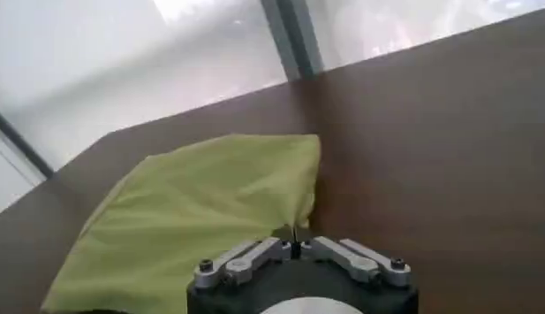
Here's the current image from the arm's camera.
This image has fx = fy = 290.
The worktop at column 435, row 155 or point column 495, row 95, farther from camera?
point column 495, row 95
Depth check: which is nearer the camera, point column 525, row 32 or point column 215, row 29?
point column 525, row 32
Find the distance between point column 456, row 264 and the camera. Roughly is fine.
17cm
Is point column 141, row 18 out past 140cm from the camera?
no
